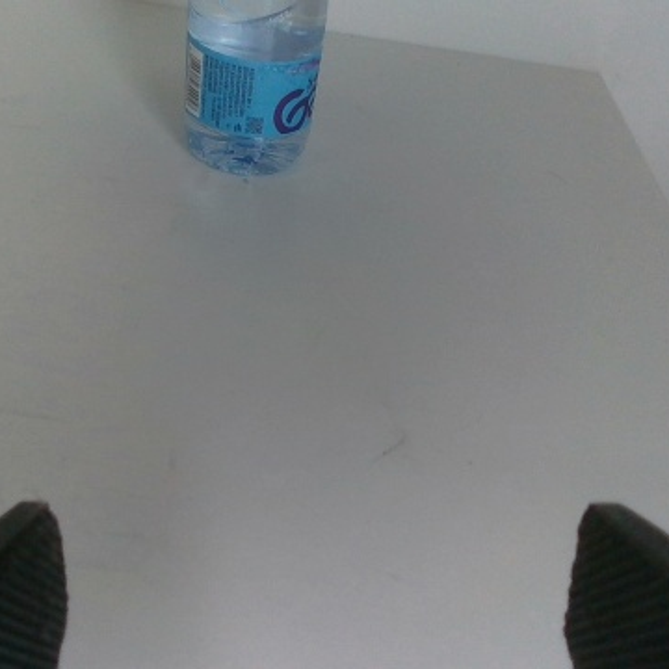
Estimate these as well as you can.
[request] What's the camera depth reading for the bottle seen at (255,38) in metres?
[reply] 0.375 m
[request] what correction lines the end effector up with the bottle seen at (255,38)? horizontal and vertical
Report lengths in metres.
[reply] 0.017 m left / 0.068 m up
